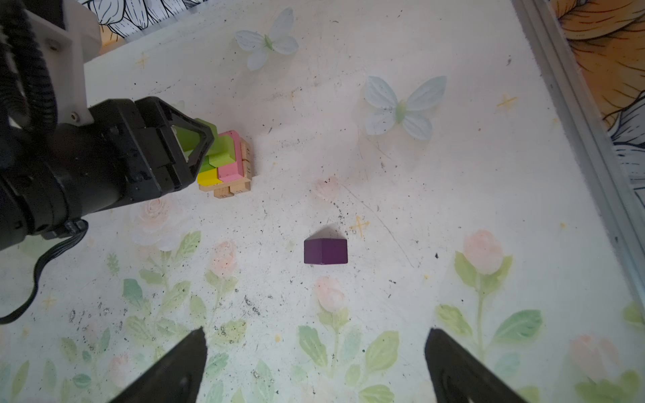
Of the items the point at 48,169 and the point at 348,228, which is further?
the point at 348,228

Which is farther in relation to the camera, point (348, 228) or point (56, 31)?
point (348, 228)

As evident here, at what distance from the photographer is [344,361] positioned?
0.273m

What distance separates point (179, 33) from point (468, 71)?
0.482 metres

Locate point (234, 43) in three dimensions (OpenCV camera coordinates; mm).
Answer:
(-137, -268, 381)

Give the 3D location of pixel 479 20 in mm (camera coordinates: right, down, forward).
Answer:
(216, -240, 300)

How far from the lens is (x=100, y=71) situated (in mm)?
442

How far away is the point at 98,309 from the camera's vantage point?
14.17 inches

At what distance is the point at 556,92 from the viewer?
270mm

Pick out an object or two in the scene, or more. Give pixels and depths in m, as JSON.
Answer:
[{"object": "tower", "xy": [227, 167], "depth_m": 0.295}, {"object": "table", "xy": [454, 209], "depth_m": 0.272}]

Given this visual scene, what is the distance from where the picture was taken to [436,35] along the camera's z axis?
309mm

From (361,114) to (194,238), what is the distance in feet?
0.977

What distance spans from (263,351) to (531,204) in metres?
0.363

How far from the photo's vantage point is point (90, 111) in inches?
6.04

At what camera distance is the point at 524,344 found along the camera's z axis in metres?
0.239

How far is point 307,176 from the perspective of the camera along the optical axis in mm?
318

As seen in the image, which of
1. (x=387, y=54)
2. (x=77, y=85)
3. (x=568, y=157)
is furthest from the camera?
(x=387, y=54)

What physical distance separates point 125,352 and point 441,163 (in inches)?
20.18
